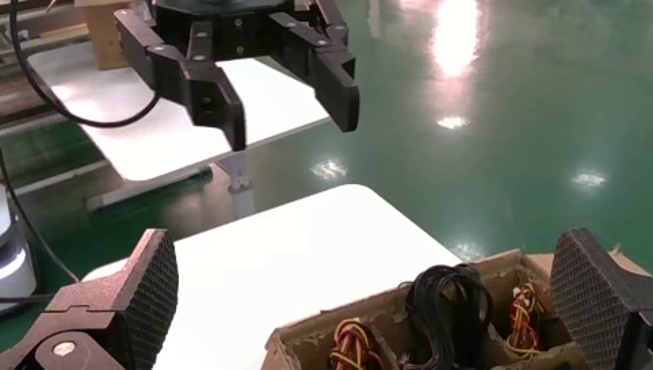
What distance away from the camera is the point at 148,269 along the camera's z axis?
4.96 inches

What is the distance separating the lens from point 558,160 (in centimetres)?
223.0

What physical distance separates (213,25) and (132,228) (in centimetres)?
167.9

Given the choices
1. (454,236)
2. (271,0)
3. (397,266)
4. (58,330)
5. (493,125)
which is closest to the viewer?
(58,330)

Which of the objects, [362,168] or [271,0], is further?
[362,168]

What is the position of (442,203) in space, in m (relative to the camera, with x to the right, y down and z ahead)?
(0.395, 0.066, 2.026)

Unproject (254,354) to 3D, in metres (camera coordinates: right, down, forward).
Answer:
(-0.094, 0.218, 0.751)

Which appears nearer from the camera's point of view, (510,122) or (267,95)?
(267,95)

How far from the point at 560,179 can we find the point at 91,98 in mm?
1573

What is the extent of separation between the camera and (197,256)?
941 millimetres

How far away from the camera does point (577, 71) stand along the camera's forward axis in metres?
2.93

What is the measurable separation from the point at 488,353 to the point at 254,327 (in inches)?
15.83

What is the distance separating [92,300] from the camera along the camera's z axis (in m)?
0.11

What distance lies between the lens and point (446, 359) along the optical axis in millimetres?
434

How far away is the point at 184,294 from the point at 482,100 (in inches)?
83.03

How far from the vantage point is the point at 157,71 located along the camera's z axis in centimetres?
28.5

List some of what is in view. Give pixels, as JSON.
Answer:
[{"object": "black cable coil", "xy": [442, 319]}]

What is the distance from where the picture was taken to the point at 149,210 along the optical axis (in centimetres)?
196.8
